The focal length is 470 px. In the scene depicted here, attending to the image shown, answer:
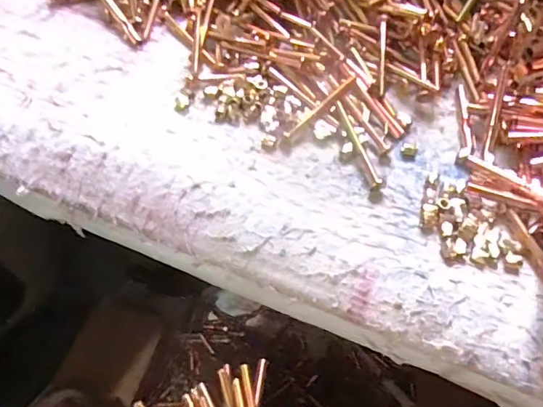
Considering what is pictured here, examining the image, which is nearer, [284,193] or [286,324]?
[284,193]

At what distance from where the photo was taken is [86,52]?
34.9 centimetres

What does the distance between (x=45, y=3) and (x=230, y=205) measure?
0.238m

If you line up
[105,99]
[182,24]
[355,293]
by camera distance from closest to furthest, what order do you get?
1. [355,293]
2. [105,99]
3. [182,24]

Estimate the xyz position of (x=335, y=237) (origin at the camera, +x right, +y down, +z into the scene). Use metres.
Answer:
(0.038, 0.020, 0.278)

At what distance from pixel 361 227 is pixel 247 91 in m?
0.125

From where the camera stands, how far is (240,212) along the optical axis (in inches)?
11.11

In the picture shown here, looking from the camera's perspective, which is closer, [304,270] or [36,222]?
[304,270]

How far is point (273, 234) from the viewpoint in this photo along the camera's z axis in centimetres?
27.7

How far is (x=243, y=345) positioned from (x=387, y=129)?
19.64 inches

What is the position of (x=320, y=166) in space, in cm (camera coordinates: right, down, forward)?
(3.3, -2.4, 31.2)

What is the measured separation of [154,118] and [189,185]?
0.064 meters

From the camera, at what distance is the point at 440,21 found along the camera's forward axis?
0.363 meters

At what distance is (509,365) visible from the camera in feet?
0.808

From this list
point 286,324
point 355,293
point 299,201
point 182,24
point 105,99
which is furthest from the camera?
point 286,324

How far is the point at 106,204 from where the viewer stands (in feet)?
0.954

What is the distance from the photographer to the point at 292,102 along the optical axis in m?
0.333

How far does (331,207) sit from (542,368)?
14.3 centimetres

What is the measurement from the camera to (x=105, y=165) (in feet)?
0.971

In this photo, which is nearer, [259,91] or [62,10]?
[259,91]

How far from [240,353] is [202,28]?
0.508 m

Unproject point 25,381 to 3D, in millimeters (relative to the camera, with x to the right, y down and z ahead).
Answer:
(-312, 228, 611)

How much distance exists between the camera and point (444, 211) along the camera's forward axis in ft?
0.965
